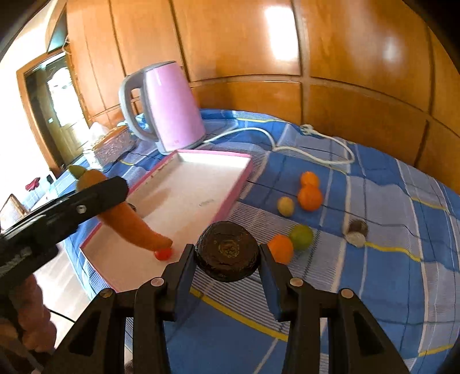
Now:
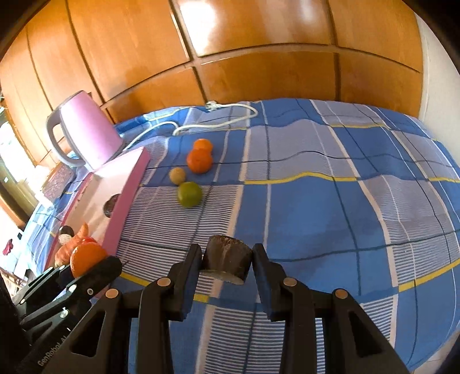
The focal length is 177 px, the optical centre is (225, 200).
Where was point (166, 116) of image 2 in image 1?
[257, 121]
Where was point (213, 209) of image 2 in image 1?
[321, 258]
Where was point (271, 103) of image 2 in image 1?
[365, 152]
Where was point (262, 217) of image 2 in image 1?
[359, 279]
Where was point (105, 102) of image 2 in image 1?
[191, 82]
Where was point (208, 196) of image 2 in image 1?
[316, 241]
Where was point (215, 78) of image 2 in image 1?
[318, 103]
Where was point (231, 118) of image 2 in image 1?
[332, 155]
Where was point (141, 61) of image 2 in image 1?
[246, 55]
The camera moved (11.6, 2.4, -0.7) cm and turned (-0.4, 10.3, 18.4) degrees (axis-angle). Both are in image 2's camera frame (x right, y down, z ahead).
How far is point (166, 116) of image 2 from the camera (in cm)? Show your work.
In image 1: (257, 121)
Lens distortion: too large to triangulate
Depth by eye ≈ 48.6 cm
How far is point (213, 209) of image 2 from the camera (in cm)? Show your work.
In image 1: (321, 258)
Lens distortion: too large to triangulate
Depth by eye ≈ 21.7 cm
